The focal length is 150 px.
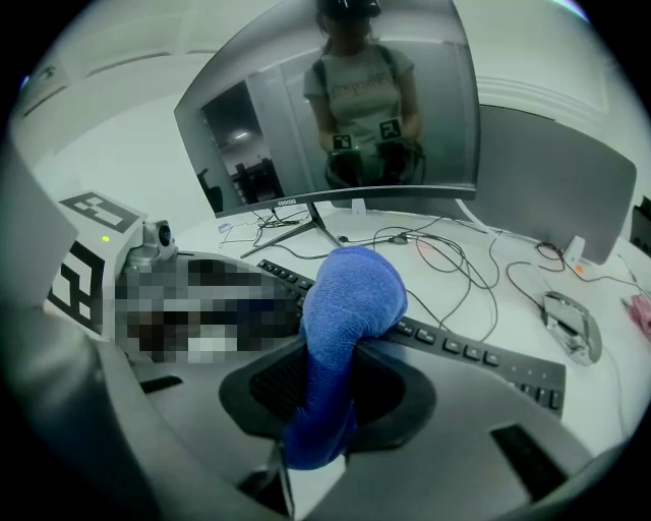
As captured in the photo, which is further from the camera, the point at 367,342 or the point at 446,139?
the point at 446,139

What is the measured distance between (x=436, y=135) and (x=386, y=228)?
21.9 cm

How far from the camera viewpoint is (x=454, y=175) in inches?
6.17

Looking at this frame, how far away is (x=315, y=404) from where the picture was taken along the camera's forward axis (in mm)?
79

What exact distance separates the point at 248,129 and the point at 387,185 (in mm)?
268

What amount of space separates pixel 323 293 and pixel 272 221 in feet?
1.839

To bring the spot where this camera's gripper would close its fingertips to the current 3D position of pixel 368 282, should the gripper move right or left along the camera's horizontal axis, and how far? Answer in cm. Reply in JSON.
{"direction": "right", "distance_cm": 3.3}

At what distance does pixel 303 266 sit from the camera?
11.57 inches

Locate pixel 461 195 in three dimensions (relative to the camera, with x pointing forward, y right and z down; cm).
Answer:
(16.6, 18.7, -9.3)

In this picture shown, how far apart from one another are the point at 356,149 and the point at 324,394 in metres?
0.273

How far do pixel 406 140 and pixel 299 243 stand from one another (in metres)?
0.291

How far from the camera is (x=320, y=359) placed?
3.13 inches

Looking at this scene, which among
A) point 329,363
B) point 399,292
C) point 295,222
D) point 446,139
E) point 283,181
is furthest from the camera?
point 295,222

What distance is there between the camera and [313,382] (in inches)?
3.27

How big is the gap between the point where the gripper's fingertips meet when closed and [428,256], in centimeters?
22.9

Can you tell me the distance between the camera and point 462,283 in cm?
17.8

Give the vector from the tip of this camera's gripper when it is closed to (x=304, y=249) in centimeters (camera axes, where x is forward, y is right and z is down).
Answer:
(23.0, -4.6, -8.0)

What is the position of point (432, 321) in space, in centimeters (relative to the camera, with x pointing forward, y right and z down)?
(15.2, 12.1, 6.9)

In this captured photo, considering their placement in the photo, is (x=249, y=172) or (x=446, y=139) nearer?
(x=446, y=139)

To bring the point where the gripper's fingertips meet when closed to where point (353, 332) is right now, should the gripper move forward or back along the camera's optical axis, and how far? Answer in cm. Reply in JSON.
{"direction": "back", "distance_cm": 2.3}

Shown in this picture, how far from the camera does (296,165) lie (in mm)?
236

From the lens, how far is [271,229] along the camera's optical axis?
1.673 feet

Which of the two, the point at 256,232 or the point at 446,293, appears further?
the point at 256,232

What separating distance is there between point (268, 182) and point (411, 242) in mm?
309

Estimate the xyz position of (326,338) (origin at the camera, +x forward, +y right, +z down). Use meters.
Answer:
(0.079, -0.001, 0.042)

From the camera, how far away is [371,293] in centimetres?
9.6

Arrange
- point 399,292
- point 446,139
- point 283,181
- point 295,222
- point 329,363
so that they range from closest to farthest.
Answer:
point 329,363
point 399,292
point 446,139
point 283,181
point 295,222
